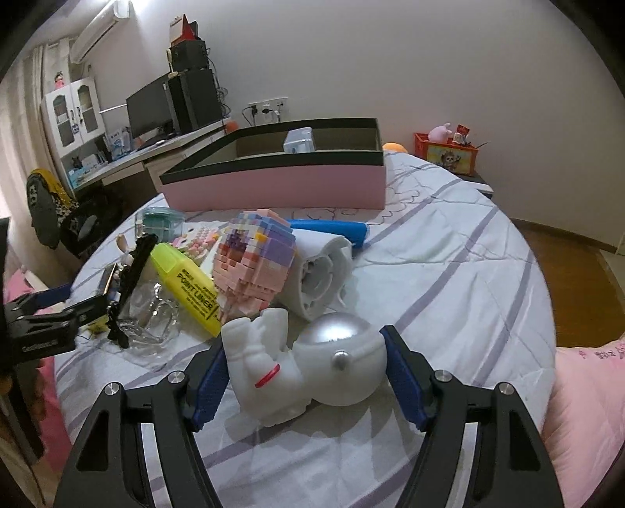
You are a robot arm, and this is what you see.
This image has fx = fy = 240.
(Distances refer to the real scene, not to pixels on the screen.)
> Between point (425, 200) and point (157, 317), what's the distance?
approximately 10.5 in
> What distance is point (425, 200) from the camera at?
approximately 9.0 in
> How far off is point (188, 78) from point (399, 366)?
approximately 56.8 in
> Tell me if point (482, 183) is farther away than point (399, 366).
yes
> dist point (326, 215) to point (263, 305)?
approximately 5.3 in
> Which is the closer of the two, point (326, 215) or point (157, 317)?
point (157, 317)
